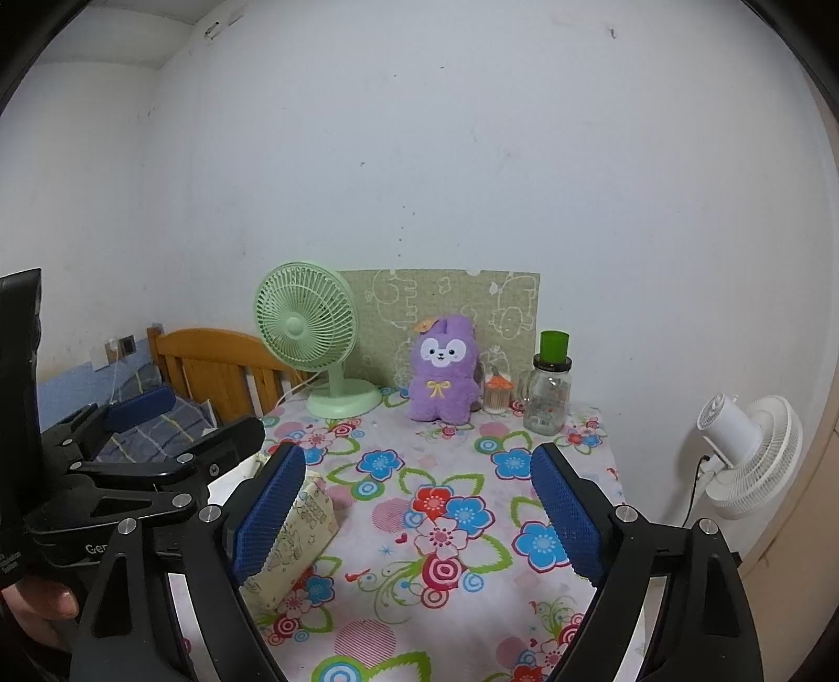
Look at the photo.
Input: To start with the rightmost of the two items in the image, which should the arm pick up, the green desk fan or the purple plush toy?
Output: The purple plush toy.
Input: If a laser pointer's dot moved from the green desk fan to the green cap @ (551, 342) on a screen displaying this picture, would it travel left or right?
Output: Right.
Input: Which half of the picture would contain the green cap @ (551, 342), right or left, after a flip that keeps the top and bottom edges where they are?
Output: Left.
